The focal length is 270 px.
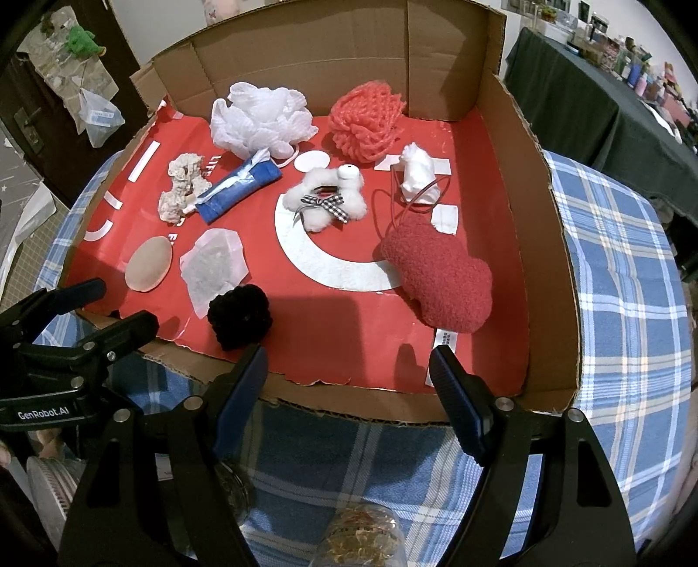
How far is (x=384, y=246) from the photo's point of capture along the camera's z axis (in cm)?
15.7

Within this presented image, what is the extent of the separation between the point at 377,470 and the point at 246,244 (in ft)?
0.569

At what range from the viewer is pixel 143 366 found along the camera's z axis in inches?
5.84

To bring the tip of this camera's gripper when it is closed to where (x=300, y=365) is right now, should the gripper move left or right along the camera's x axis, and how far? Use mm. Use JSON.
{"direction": "left", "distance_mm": 28}

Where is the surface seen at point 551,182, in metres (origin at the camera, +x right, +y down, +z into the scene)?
(0.098, -0.046, 0.095)

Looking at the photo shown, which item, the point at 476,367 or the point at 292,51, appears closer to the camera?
the point at 476,367

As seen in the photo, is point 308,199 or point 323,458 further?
point 308,199

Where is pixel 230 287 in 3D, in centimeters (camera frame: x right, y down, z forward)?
(-7.6, 0.6, 16.4)

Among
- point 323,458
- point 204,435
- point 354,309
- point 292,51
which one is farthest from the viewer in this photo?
point 292,51

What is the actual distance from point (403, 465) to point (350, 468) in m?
0.029

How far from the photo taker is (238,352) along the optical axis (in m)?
0.149

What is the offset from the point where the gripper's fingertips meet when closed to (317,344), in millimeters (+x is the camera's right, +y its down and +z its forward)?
(-18, 2, 24)

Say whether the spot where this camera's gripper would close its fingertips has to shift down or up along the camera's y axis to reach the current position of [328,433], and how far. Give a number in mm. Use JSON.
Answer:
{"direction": "down", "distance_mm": 49}

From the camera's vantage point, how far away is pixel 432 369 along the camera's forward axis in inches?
4.22

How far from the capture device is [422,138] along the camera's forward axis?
0.221m

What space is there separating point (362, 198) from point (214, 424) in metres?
0.162

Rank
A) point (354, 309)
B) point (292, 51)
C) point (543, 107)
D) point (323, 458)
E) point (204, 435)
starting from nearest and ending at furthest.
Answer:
point (204, 435), point (323, 458), point (354, 309), point (292, 51), point (543, 107)

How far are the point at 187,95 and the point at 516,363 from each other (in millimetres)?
392

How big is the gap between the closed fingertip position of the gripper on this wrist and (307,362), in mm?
33

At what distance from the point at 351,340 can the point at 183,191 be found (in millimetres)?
205

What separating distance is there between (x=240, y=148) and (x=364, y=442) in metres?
0.230

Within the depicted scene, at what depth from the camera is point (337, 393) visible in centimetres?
12.4

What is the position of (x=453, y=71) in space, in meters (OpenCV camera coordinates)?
(0.095, -0.185, 0.174)

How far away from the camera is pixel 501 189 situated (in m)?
0.151

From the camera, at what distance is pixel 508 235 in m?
0.138

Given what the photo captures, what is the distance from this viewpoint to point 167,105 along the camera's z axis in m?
0.221

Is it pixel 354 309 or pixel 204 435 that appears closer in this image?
pixel 204 435
